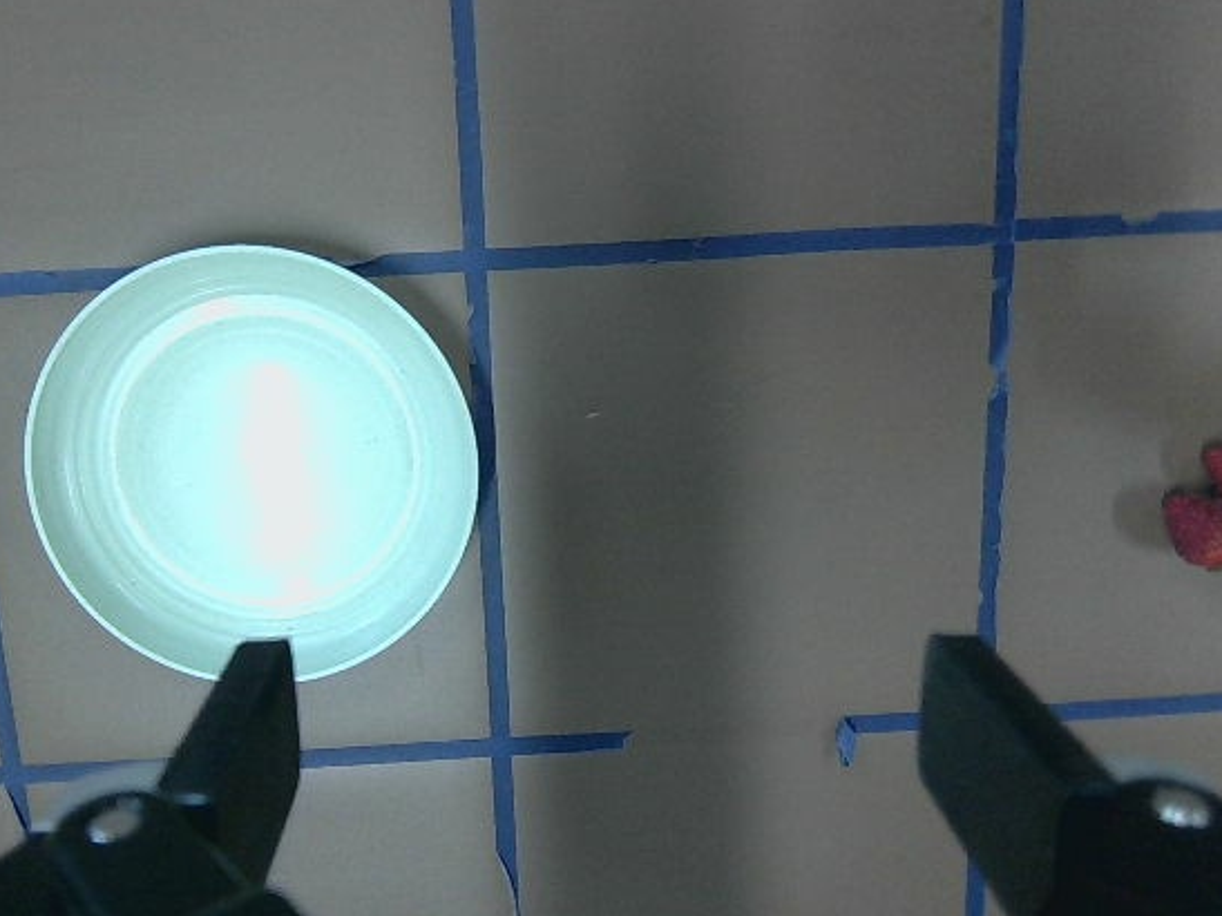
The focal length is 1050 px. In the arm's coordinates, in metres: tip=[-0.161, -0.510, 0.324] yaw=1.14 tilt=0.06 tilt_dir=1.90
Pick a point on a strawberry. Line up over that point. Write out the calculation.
Strawberry: pixel (1196, 519)
Going straight down, the gripper lands at: (541, 383)
Gap right in the picture: about 0.303 m
Gap up in the picture: about -0.067 m
Picture right, in the arm's axes = (cos(yaw), sin(yaw)) = (cos(1.14), sin(1.14)) = (0.418, 0.909)
Picture up, in the arm's axes = (-sin(yaw), cos(yaw)) = (-0.909, 0.418)
Move = gap right * picture right + gap up * picture up = 0.303 * (0.418, 0.909) + (-0.067) * (-0.909, 0.418) = (0.188, 0.247) m
Goal = tip + move = (-0.161, -0.510) + (0.188, 0.247) = (0.027, -0.263) m
Length of the move = sqrt(0.188^2 + 0.247^2) = 0.310 m
Lined up to begin with (within 0.02 m)? 0.310 >= 0.02, so no
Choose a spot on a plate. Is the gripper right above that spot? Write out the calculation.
Plate: pixel (253, 463)
Going straight down, the gripper lands at: (541, 383)
Gap right in the picture: about -0.132 m
Gap up in the picture: about -0.034 m
Picture right, in the arm's axes = (cos(yaw), sin(yaw)) = (cos(1.14), sin(1.14)) = (0.418, 0.909)
Picture up, in the arm's axes = (-sin(yaw), cos(yaw)) = (-0.909, 0.418)
Move = gap right * picture right + gap up * picture up = -0.132 * (0.418, 0.909) + (-0.034) * (-0.909, 0.418) = (-0.024, -0.134) m
Goal = tip + move = (-0.161, -0.510) + (-0.024, -0.134) = (-0.185, -0.644) m
Length of the move = sqrt((-0.024)^2 + (-0.134)^2) = 0.136 m
Lined up (within 0.02 m)? 0.136 >= 0.02, so no
